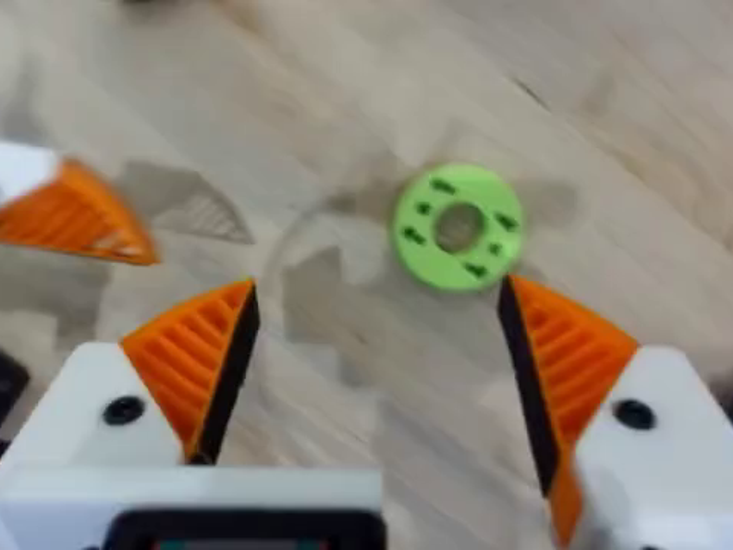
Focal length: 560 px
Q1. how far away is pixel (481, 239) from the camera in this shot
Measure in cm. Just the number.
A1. 38.5

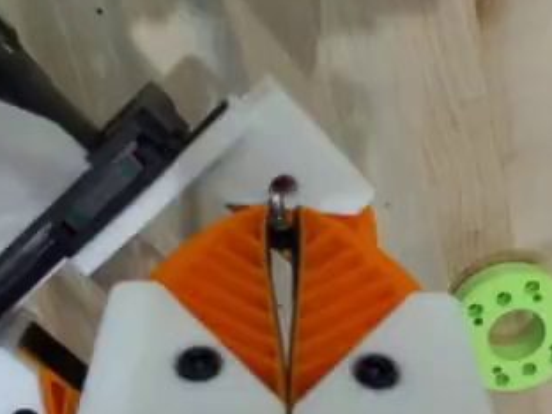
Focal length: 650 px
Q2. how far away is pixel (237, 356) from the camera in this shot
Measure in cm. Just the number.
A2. 14.2

